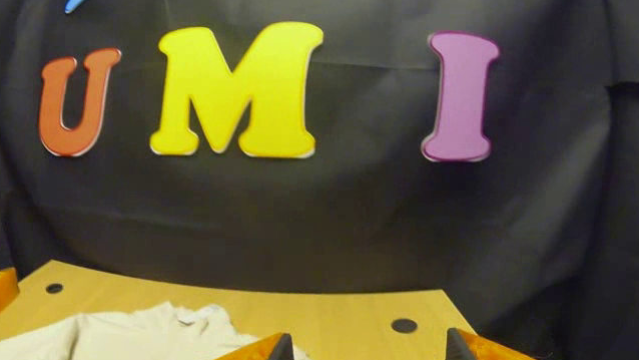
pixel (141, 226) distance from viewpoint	65.9 centimetres
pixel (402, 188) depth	64.4 centimetres
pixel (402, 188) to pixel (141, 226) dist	59.7 centimetres
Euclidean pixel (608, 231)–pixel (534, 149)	29.3 centimetres
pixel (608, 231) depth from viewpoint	50.4 centimetres
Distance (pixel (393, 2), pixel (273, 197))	53.1 centimetres
